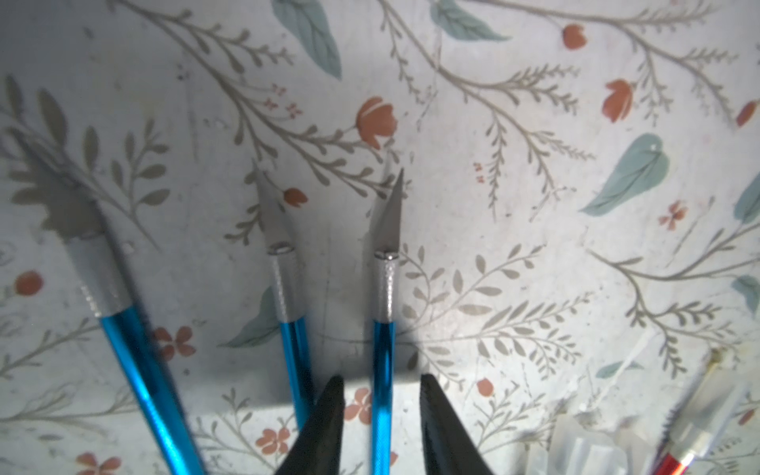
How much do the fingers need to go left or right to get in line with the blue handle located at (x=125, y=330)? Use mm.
Around 71 millimetres left.
